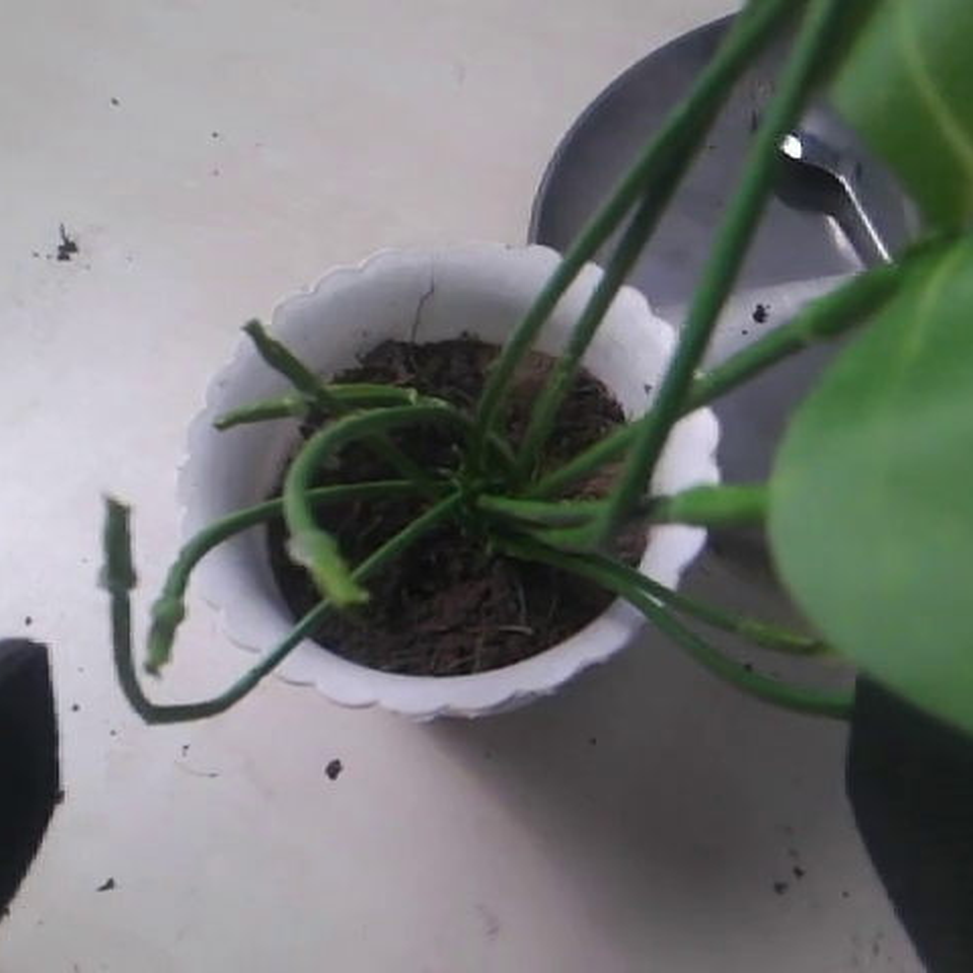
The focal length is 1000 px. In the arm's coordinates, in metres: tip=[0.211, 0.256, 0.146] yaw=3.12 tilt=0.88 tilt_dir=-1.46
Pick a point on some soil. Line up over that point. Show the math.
Soil: pixel (455, 609)
Going straight down, the gripper lands at: (548, 879)
Error right in the picture ≈ -0.017 m
Error up in the picture ≈ 0.056 m
Picture right, in the arm's axes = (cos(yaw), sin(yaw)) = (cos(3.12), sin(3.12)) = (-1.000, 0.022)
Picture up, in the arm's axes = (-sin(yaw), cos(yaw)) = (-0.022, -1.000)
Move = error right × picture right + error up × picture up = -0.017 × (-1.000, 0.022) + 0.056 × (-0.022, -1.000) = (0.016, -0.056) m
Goal = tip + move = (0.211, 0.256) + (0.016, -0.056) = (0.227, 0.200) m
Distance to move = √(0.016² + (-0.056)²) = 0.058 m
Lined up already (within 0.02 m)? 0.058 ≥ 0.02, so no
